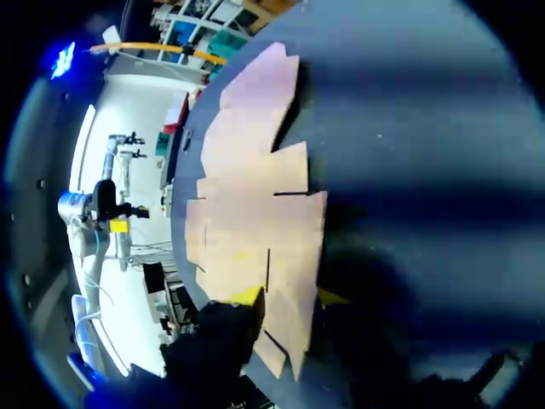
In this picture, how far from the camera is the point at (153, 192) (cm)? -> 242.6
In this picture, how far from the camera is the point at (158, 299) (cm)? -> 245.6
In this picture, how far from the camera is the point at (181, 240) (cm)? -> 49.1
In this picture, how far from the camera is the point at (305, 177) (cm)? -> 13.1
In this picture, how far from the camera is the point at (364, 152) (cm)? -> 9.9
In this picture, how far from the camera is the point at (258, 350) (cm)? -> 17.7
